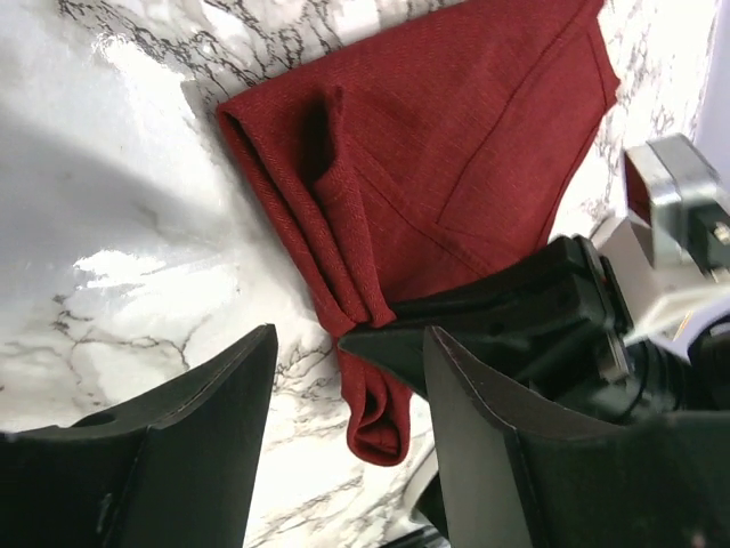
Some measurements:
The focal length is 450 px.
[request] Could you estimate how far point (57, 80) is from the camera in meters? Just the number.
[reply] 0.116
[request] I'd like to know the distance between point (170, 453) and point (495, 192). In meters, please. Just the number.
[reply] 0.270
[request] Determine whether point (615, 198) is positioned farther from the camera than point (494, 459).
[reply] Yes
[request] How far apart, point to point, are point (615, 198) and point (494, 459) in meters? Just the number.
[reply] 0.551
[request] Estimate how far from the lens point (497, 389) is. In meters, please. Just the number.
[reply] 0.091
